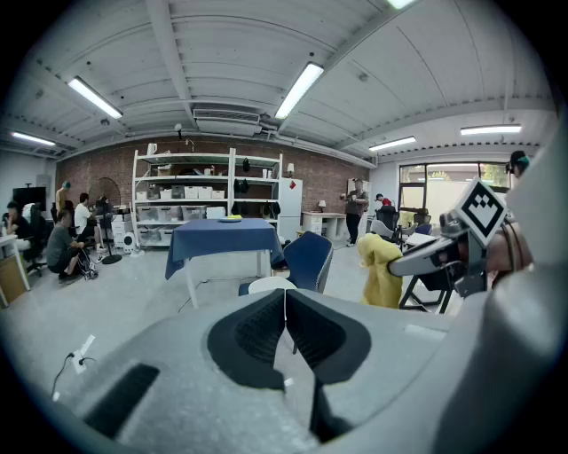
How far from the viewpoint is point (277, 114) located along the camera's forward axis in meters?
1.99

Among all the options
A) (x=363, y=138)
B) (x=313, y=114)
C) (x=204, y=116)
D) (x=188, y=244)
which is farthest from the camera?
(x=363, y=138)

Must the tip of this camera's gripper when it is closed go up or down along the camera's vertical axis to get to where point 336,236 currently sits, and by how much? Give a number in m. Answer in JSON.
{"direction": "down", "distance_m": 0.325}

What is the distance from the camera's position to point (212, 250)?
92.0 centimetres

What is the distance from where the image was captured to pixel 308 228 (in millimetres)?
3512

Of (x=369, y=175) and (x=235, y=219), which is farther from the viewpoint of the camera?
(x=369, y=175)

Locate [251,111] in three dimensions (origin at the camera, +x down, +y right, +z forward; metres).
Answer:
(-2.285, -0.646, 2.182)

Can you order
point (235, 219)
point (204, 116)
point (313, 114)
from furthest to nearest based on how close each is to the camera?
point (313, 114) → point (204, 116) → point (235, 219)

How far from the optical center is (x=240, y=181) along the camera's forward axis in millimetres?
2526

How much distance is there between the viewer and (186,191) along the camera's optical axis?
2.12 meters

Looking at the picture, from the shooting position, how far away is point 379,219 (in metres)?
2.70

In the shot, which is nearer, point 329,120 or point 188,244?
point 188,244

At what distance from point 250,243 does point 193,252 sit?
0.44 m

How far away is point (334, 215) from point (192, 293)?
3.76 metres

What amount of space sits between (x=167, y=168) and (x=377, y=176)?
6493 mm

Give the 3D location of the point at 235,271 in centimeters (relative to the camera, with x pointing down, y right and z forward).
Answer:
(68.2, -69.0, 180.2)

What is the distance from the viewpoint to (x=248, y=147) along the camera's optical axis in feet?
9.82

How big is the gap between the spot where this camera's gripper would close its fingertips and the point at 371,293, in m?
0.16

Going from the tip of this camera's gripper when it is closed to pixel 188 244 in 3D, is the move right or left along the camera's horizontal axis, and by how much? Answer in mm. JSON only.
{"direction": "left", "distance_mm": 697}

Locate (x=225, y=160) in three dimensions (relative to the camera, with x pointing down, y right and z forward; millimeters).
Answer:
(-1335, -1211, 2526)

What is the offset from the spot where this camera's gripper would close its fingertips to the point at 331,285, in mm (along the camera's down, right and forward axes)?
(748, 611, 1484)

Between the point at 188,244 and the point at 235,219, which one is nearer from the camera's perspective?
the point at 188,244

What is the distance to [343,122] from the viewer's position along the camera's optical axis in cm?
252.8

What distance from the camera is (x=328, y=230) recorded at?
4.03 m

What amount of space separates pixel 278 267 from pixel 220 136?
3.12 m

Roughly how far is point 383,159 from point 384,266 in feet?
19.69

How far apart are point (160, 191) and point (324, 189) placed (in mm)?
4203
